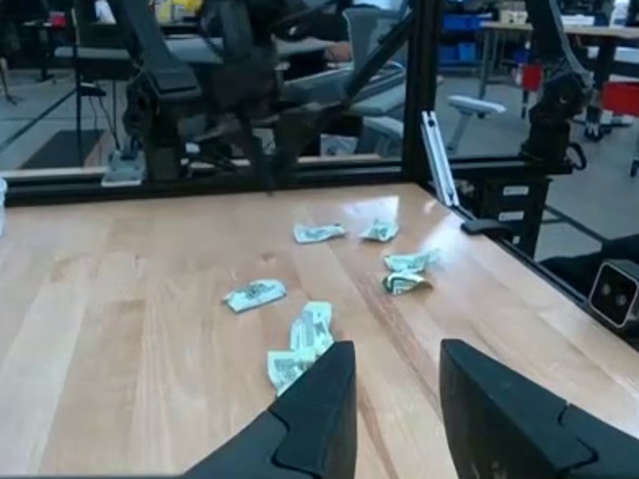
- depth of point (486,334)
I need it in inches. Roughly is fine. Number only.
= 16
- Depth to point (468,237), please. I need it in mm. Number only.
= 607
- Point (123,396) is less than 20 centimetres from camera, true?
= No.
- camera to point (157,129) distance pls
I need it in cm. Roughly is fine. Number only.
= 70
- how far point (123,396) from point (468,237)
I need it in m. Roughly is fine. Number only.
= 0.41
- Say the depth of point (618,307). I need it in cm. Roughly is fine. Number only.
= 41
